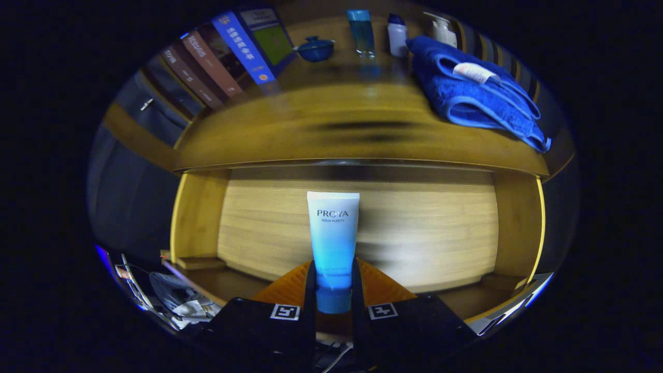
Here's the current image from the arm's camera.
Query: Looking at this photo, what's the depth of the white-to-blue tube @ (333, 243) in mm? Roughly is fine. Answer in a sentence.
Result: The z-distance from the camera to the white-to-blue tube @ (333, 243) is 105 millimeters.
Query: camera distance: the spot at pixel (418, 226) less than the spot at pixel (301, 145)?
Result: No.
Query: Compute the depth of the open wooden drawer @ (430, 243) in camera coordinates. Give it in mm. Roughly is fine. Answer in a sentence.
Result: The range from the camera to the open wooden drawer @ (430, 243) is 197 millimeters.
Query: How far away from the viewer does the spot at pixel (417, 218) sit in mm? Roughly is fine. Answer in a sentence.
Result: The depth of the spot at pixel (417, 218) is 211 millimeters.
Query: The spot at pixel (371, 198) — depth in mm? Roughly is fine. Answer in a sentence.
Result: As far as I can tell, the spot at pixel (371, 198) is 234 millimeters from the camera.
Query: Can you tell if the spot at pixel (312, 137) is closer to the camera than the spot at pixel (271, 280)?
Result: Yes.
